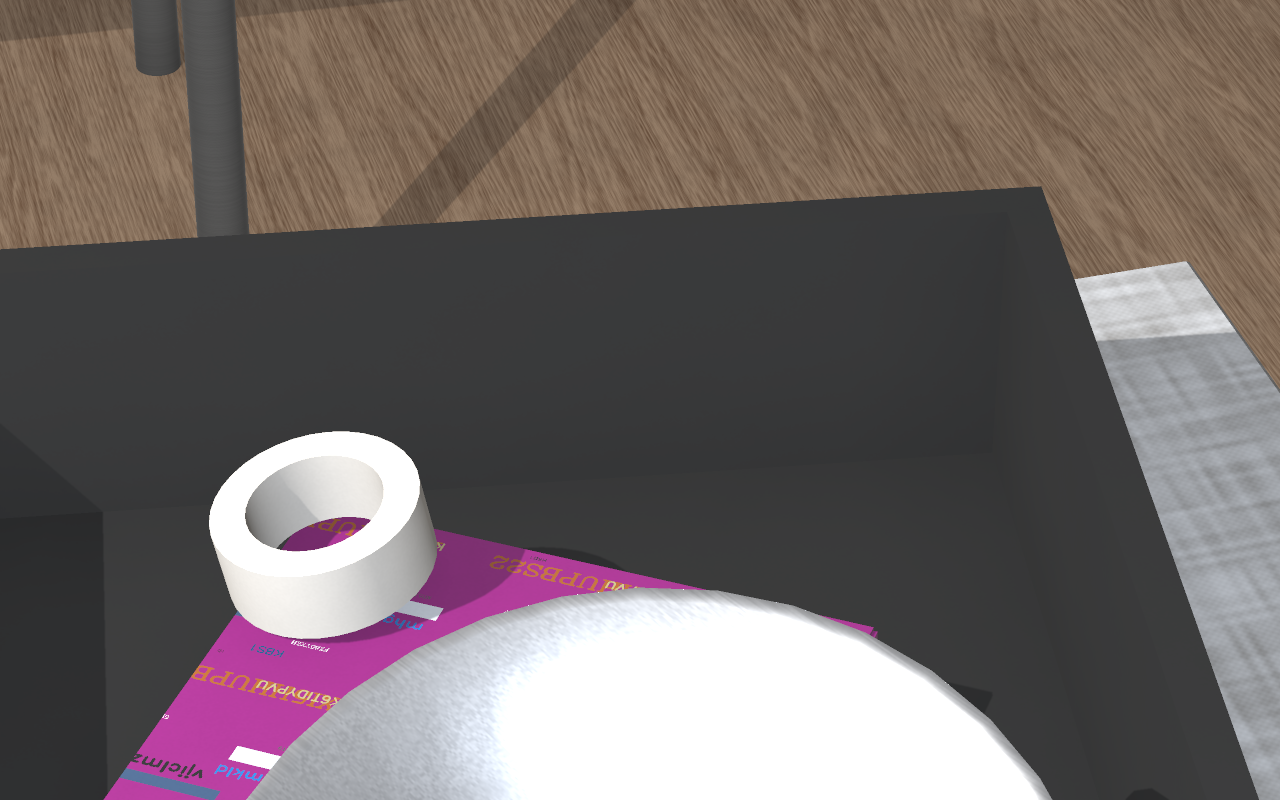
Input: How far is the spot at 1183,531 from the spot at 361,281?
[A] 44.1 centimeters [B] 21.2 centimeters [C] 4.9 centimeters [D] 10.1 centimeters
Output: B
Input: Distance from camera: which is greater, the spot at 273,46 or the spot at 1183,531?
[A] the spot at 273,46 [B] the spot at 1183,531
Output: A
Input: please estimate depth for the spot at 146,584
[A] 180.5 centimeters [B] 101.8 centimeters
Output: B
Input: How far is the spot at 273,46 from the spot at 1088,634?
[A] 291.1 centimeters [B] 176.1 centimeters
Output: B
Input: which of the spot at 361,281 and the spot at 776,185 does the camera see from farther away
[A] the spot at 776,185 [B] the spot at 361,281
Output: A
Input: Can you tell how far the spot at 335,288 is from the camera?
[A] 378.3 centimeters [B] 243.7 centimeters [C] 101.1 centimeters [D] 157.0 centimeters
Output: C
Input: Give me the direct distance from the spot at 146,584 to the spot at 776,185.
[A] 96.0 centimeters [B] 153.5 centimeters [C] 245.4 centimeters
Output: B
